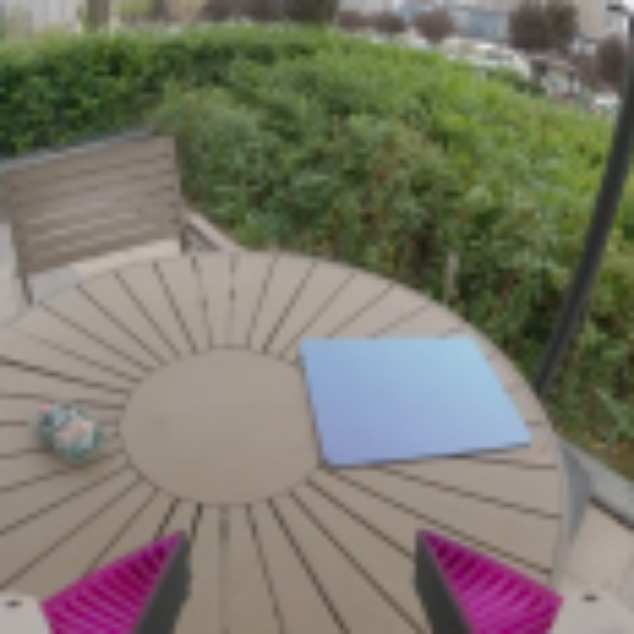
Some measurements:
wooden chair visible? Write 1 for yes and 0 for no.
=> 1
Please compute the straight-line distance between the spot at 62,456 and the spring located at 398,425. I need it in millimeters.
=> No spring in this image
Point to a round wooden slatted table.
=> 243,543
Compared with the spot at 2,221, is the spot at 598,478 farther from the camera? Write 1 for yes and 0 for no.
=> 0
